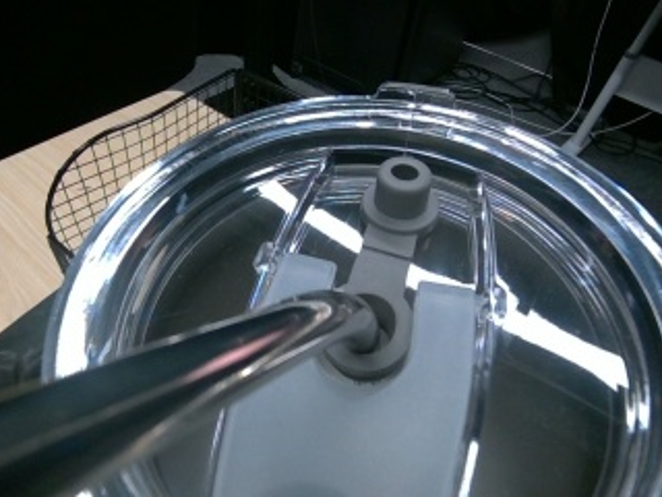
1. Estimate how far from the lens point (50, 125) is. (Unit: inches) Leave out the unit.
44
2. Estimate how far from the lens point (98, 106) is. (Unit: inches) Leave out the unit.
48
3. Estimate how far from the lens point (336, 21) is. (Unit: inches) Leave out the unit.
62
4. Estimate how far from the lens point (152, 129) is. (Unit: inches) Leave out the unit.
23
